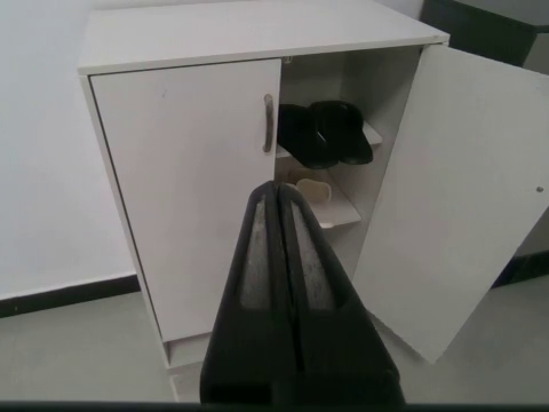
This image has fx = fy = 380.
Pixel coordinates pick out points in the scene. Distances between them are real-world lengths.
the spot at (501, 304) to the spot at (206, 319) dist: 32 in
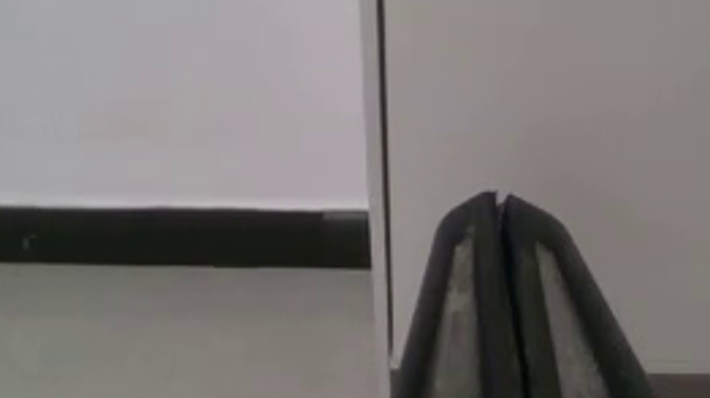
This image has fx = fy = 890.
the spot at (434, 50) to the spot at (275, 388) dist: 15 in
